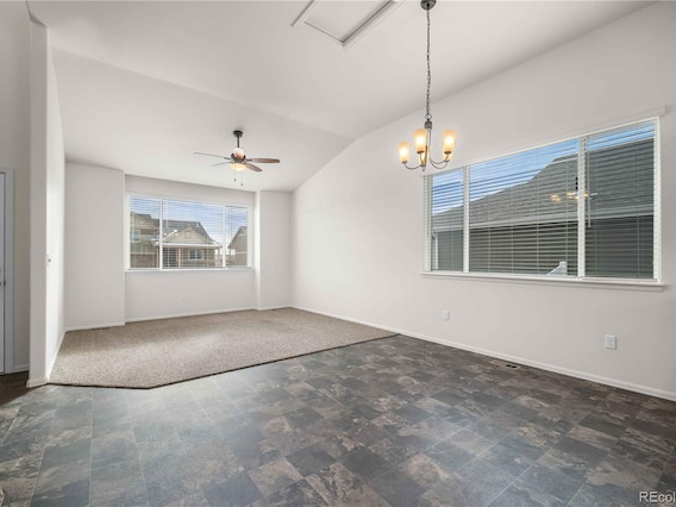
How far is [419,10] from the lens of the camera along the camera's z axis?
2882 millimetres

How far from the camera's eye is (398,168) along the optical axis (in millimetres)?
5066

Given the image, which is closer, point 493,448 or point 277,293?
point 493,448

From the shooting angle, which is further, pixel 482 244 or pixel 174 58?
pixel 482 244

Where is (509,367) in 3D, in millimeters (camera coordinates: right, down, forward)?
(1893, 1251, 3553)

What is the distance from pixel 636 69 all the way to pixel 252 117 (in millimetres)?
4344

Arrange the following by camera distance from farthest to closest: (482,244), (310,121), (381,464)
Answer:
(310,121) > (482,244) > (381,464)

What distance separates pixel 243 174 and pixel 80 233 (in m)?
2.96

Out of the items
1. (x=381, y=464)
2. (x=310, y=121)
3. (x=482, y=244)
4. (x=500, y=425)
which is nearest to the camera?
(x=381, y=464)

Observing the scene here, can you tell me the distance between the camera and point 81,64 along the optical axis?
11.4ft

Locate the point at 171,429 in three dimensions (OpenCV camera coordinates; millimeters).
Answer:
(-1188, 1253, 2284)

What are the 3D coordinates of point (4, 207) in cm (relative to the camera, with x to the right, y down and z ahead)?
(-356, -49, 339)

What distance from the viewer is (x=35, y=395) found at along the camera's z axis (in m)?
2.82

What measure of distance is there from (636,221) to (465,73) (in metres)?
2.39

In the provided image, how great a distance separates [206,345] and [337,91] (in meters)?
3.86

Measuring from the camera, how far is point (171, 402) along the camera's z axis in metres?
2.70

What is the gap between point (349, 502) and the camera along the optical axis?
5.25 feet

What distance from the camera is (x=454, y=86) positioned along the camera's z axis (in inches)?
162

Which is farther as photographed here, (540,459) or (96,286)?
(96,286)

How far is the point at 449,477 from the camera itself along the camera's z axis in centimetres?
179

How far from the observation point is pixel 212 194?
7.08 meters

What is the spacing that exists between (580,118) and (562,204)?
0.86 metres

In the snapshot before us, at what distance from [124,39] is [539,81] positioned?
171 inches
